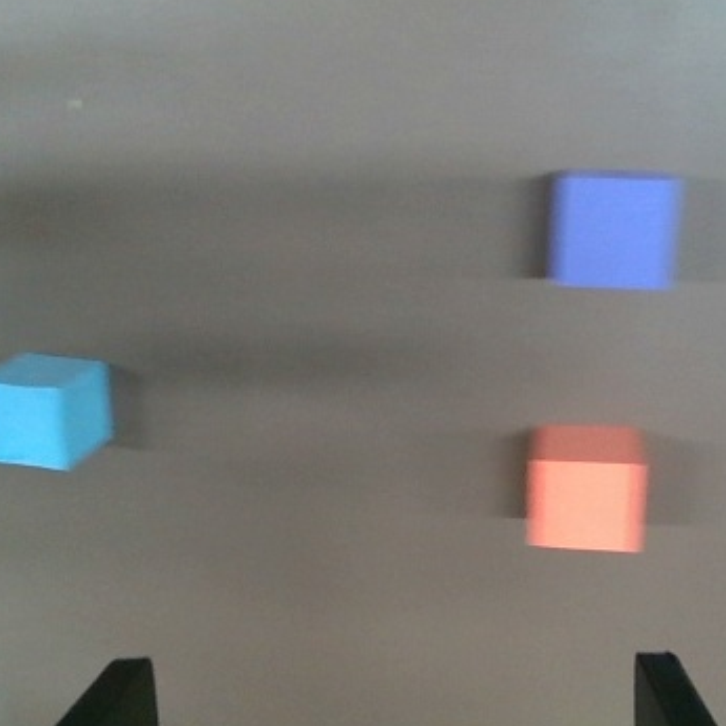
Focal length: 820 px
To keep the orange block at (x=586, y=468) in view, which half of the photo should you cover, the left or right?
Left
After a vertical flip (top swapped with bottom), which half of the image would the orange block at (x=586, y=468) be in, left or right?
Right
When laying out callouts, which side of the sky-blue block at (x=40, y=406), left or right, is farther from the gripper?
Left
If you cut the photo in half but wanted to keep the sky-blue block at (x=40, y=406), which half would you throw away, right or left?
Right
